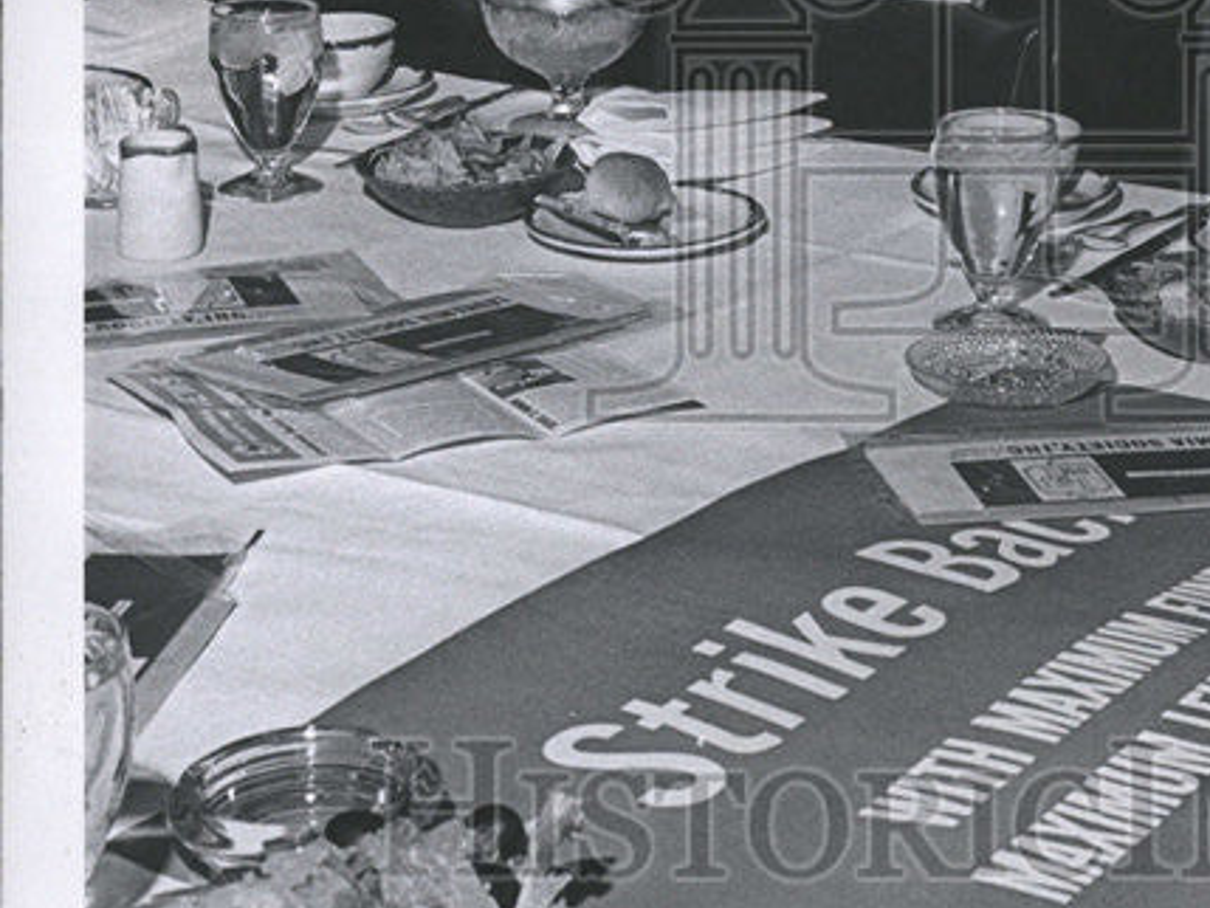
Q: Can you tell how far the brochure at [401, 410] is from the camera (m)?
A: 2.25 m.
